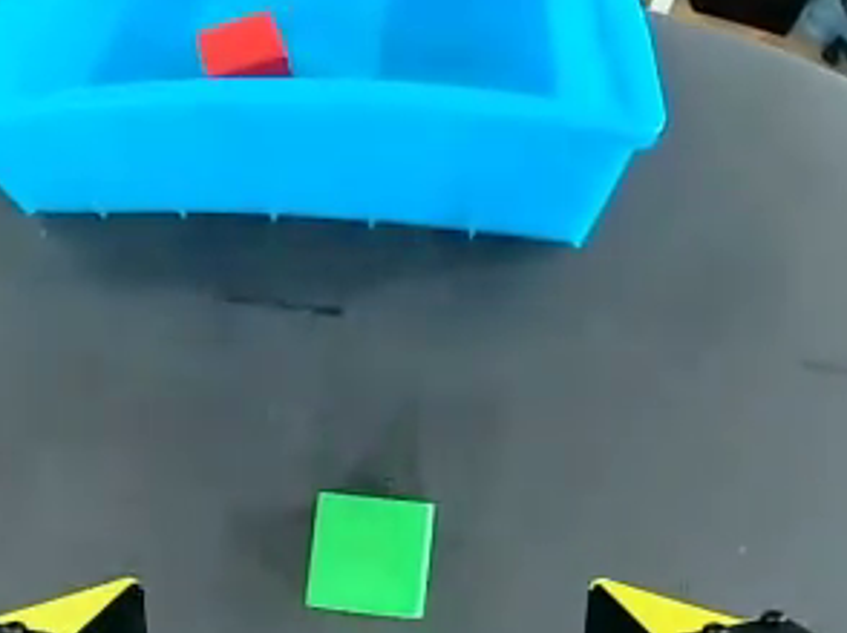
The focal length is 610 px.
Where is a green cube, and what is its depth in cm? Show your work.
Location: (373, 542)
Opposite edges: (311, 549), (428, 562)
Size in pixels = sqrt((428 - 311)^2 + (562 - 549)^2) = 118 px
Actual size ≈ 2.9 cm
Distance from the camera = focal length * actual size / size in pixels = 610 * 2.9 / 118 = 15.0 cm
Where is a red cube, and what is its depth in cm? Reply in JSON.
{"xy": [237, 50], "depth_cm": 18.9}
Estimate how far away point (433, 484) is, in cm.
17.7
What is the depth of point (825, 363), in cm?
18.7
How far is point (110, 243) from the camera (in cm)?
20.1
